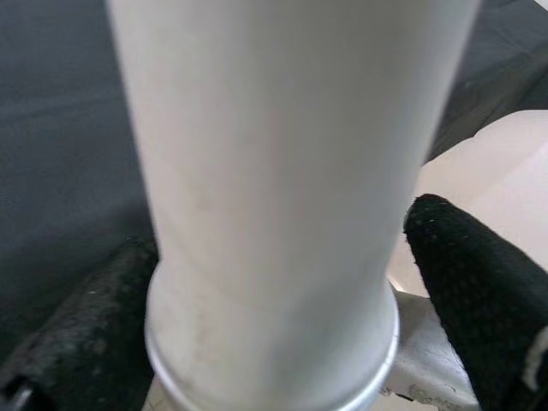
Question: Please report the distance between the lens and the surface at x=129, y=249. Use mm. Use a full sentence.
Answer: The distance from the camera to the surface at x=129, y=249 is 80 mm.

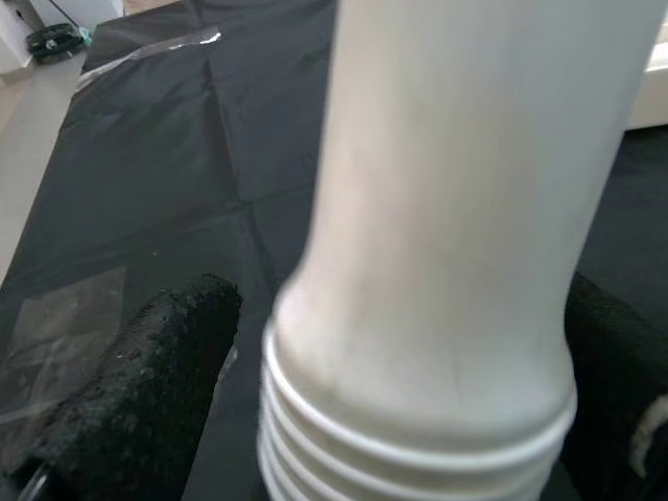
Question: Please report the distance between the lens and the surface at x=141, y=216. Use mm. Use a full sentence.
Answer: The distance from the camera to the surface at x=141, y=216 is 240 mm.

